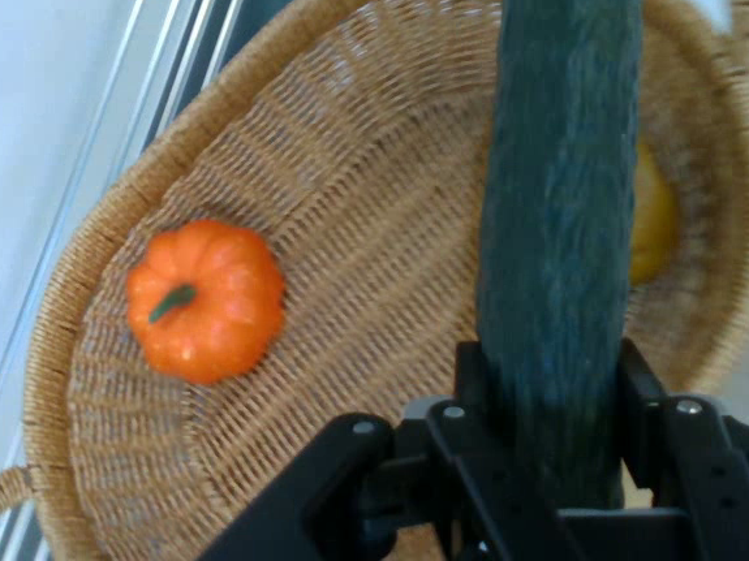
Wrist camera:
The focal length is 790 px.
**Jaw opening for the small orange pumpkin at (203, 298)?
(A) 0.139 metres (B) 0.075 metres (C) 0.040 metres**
B

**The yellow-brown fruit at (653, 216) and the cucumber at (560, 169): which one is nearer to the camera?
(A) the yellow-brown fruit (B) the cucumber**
B

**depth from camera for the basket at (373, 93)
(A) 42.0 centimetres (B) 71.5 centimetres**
A

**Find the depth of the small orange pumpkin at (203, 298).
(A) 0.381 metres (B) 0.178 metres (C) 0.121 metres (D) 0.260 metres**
A

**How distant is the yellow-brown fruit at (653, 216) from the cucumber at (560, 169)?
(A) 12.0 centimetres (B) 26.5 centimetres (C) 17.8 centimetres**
C

